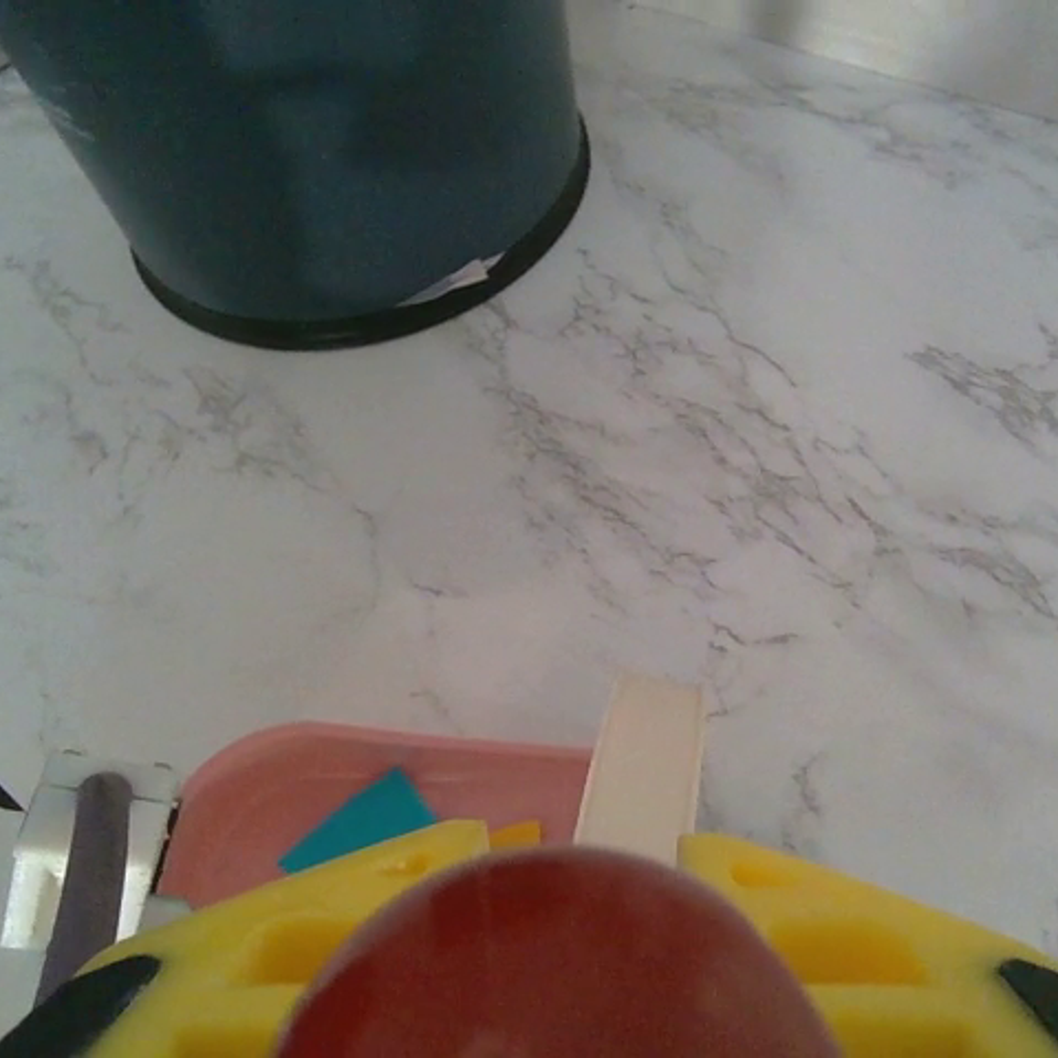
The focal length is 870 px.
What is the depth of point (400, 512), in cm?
33.5
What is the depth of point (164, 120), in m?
0.293
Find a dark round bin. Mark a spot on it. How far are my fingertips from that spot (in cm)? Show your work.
Where the fingertips would meet: at (582, 871), depth ≈ 9.3 cm
Dark round bin: at (305, 164), depth ≈ 30.8 cm
Forward = object depth - fingertip depth = 30.8 - 9.3 = 21.5 cm
Right of the fingertips ≈ -9.8 cm
Down from the fingertips ≈ -16.9 cm
Total distance = √(forward² + right² + down²) = √(21.5² + (-9.8)² + (-16.9)²) = 29.0 cm
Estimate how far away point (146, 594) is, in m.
0.327
